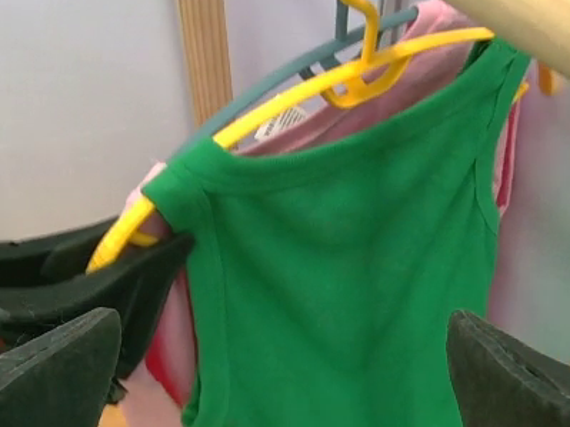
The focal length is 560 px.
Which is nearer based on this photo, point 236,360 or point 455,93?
point 455,93

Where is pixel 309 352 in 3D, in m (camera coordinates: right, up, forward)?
(0.017, -0.095, 0.377)

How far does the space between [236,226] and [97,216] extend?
554 millimetres

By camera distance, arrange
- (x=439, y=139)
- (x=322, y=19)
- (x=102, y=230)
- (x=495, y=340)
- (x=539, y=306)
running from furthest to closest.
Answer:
1. (x=322, y=19)
2. (x=539, y=306)
3. (x=439, y=139)
4. (x=102, y=230)
5. (x=495, y=340)

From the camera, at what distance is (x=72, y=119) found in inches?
27.75

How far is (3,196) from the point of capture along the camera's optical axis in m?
0.752

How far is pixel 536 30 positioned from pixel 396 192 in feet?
0.510

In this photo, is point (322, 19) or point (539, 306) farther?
point (322, 19)

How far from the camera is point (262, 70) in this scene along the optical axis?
2.392 ft

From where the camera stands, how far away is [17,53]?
2.099 ft

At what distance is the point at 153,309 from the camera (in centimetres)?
30.3

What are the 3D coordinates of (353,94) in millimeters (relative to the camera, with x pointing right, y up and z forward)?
(37, 63, 303)

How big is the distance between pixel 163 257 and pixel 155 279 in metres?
0.013

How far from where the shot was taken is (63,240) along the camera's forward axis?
0.967 ft

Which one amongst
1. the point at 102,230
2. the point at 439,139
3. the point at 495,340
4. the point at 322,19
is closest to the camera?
the point at 495,340

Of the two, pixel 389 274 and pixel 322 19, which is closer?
pixel 389 274

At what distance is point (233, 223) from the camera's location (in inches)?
12.22

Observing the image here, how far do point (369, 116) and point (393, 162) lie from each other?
3.0 cm

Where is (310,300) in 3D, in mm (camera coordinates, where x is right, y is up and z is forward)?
(16, -56, 351)

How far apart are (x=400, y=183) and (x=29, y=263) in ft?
0.681

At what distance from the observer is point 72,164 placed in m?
0.746

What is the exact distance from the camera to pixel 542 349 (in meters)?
0.504

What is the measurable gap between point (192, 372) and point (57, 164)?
1.569ft
